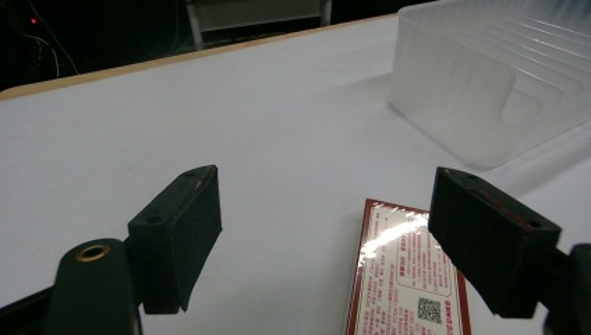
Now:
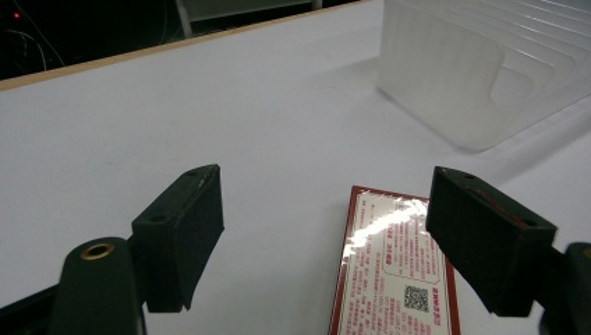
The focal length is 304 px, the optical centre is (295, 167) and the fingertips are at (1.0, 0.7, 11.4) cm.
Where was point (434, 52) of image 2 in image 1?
[446, 71]
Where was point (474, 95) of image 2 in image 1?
[485, 115]
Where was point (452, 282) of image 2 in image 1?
[464, 296]
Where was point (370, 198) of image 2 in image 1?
[383, 212]
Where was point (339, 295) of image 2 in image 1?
[354, 304]
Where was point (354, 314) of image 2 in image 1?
[369, 323]
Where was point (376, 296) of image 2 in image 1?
[391, 306]
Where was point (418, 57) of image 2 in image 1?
[431, 76]
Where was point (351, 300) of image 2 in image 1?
[367, 310]
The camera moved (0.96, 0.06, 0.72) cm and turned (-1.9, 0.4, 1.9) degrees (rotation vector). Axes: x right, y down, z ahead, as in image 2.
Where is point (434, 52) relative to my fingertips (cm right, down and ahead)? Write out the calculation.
Same point in image 1: (446, 71)
Lens distortion: small
Corrected for the turn = (446, 71) rotated by (1.9, -0.4, -1.9) degrees = (442, 55)
Parallax in x = 442 − 434 = 8 px, too small to triangulate
Depth ≈ 23.1 cm
Right of the camera ≈ 10.6 cm
Down from the camera ≈ -8.9 cm
From the fingertips = (right, down, depth) − fingertips = (10.6, -8.9, 23.1) − (1.0, 0.7, 11.4) = (9.6, -9.6, 11.7) cm
If I closed now, would that point be between the fingertips? no
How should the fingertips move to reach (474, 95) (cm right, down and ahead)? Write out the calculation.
Same point in image 1: (485, 115)
Lens distortion: small
Corrected for the turn = (485, 115) rotated by (1.9, -0.4, -1.9) degrees = (481, 99)
Parallax in x = 481 − 474 = 7 px, too small to triangulate
Depth ≈ 21.6 cm
Right of the camera = (x − centre x) × depth / focal length = (474 − 295) × 21.6 / 304 = 12.7 cm
Down from the camera = (y − centre y) × depth / focal length = (95 − 167) × 21.6 / 304 = -5.1 cm
From the fingertips = (right, down, depth) − fingertips = (12.7, -5.1, 21.6) − (1.0, 0.7, 11.4) = (11.7, -5.8, 10.2) cm
If I closed now, would that point be between the fingertips? no
